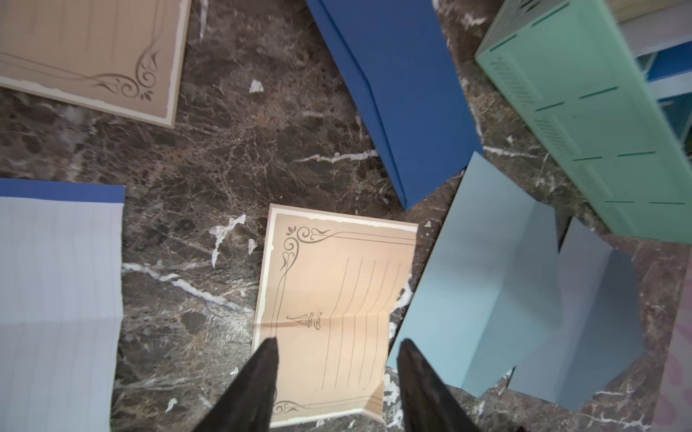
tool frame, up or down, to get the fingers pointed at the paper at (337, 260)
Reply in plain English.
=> Move down.
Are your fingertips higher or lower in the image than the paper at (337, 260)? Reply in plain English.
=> The fingertips are lower in the image.
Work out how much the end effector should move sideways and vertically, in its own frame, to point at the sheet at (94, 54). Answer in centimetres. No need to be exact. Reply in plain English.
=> It's 15 cm left and 10 cm up in the gripper's frame.
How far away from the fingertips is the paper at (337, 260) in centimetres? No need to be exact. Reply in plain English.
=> Looks like 10 cm.
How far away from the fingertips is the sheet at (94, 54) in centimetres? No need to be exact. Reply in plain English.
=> Looks like 21 cm.
